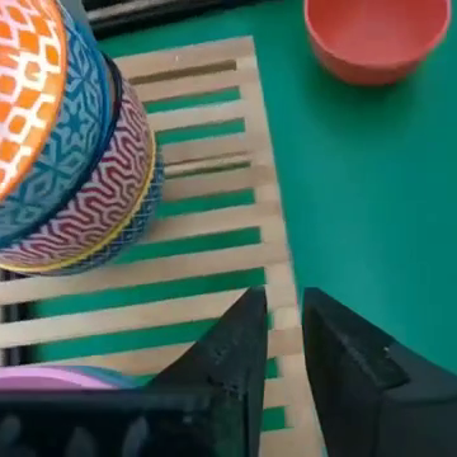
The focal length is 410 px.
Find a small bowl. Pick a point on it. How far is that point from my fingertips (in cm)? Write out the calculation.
Where the fingertips would meet: pixel (285, 304), depth ≈ 11.0 cm
Small bowl: pixel (375, 37), depth ≈ 48.3 cm
Ahead = object depth − fingertip depth = 48.3 − 11.0 = 37.3 cm
Right of the fingertips ≈ 14.1 cm
Down from the fingertips ≈ -25.0 cm
Total distance = √(ahead² + right² + down²) = √(37.3² + 14.1² + (-25.0)²) = 47.1 cm
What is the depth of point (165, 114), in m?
0.294
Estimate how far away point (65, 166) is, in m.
0.159
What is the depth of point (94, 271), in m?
0.262
